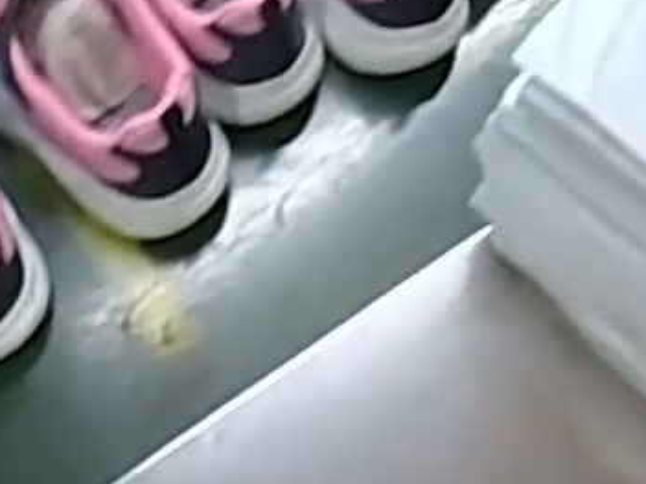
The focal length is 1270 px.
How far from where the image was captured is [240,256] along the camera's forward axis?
656 mm

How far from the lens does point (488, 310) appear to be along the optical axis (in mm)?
641

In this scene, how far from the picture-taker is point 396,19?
658 millimetres

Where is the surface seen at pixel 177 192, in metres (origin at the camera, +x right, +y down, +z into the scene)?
(-0.072, -0.024, 0.626)

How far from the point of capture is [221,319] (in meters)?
0.643

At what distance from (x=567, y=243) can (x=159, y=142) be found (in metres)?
0.189

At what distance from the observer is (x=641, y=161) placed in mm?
504

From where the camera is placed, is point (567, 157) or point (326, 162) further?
point (326, 162)

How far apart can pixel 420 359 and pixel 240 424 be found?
9.8cm

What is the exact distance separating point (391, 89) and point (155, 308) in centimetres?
18.5

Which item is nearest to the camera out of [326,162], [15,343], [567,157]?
[567,157]

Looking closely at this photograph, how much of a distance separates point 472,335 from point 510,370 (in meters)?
0.028

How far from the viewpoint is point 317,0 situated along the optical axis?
2.225ft

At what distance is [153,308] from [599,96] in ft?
0.826

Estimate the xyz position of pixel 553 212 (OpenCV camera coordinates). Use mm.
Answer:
(99, -13, 558)

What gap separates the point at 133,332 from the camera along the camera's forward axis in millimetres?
638

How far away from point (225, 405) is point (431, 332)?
0.357 ft

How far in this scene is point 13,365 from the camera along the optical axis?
2.038 feet

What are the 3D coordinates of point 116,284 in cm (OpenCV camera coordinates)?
(-10.5, 2.2, 64.6)

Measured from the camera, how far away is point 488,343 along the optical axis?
64.5 centimetres

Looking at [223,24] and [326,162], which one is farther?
[326,162]

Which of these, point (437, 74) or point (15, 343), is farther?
point (437, 74)

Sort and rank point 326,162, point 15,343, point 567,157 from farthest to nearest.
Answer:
point 326,162 > point 15,343 > point 567,157
